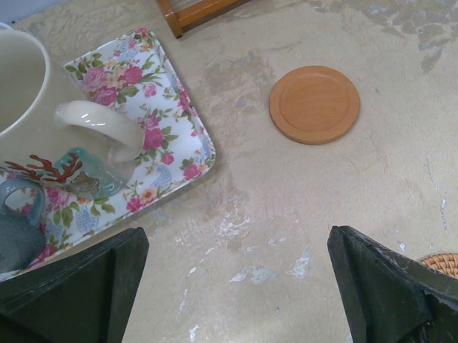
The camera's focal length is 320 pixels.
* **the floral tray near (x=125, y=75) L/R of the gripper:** left
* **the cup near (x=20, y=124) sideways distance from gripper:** 135mm left
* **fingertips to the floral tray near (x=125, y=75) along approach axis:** 258mm
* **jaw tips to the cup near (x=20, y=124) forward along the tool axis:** 74mm
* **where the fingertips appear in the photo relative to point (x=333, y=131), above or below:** below
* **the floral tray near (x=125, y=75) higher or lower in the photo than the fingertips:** higher
